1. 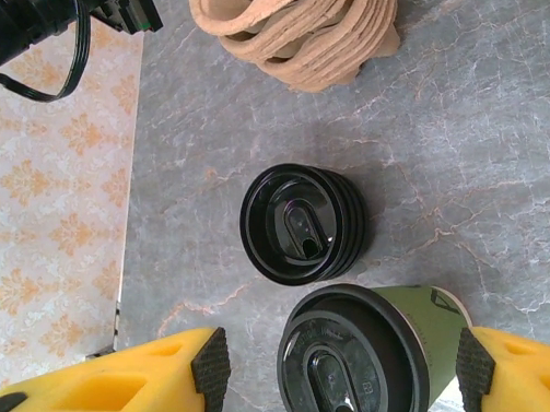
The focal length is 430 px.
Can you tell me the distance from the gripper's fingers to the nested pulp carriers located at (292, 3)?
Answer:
roughly 20.1 cm
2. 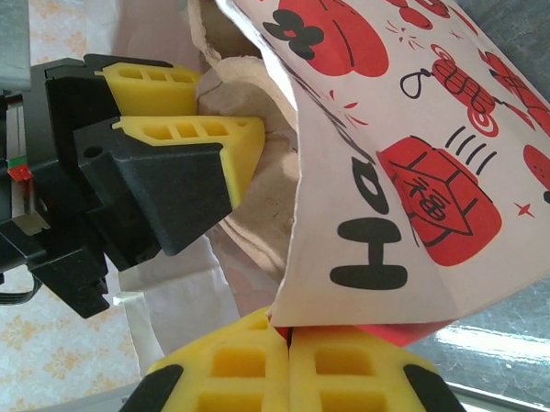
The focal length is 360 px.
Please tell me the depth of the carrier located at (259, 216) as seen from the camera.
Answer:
I'd say 18.3 cm.
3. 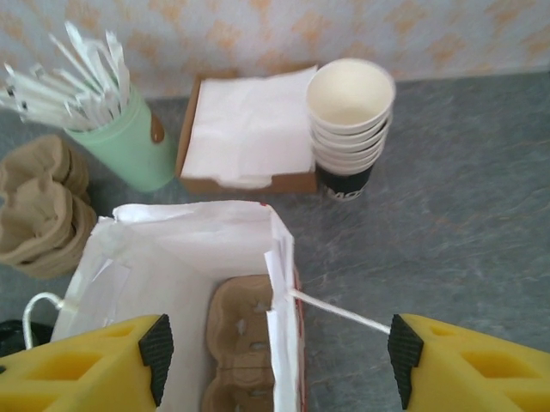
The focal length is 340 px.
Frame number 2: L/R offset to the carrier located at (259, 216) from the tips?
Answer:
1.6 cm left, approximately.
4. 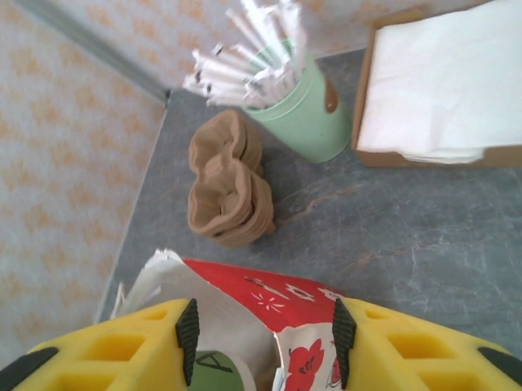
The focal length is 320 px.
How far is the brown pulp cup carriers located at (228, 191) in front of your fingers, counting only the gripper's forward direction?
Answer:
Close to 36.7 cm.
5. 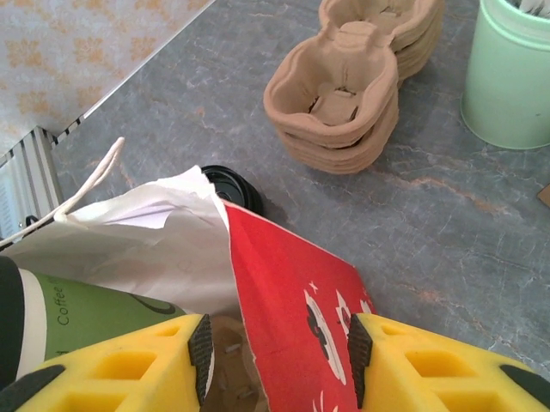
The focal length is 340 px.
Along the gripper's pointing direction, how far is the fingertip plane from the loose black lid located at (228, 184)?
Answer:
27.6 cm.
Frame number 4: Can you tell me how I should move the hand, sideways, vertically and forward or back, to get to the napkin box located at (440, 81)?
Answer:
To get to the napkin box located at (440, 81): 21.5 cm right, 2.6 cm up and 33.8 cm forward.
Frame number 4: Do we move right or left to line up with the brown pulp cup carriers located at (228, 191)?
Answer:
Left for the brown pulp cup carriers located at (228, 191).
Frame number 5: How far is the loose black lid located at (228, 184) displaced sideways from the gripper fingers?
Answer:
Probably 5.6 cm left.
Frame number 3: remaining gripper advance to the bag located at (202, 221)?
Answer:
Estimated 15.2 cm.
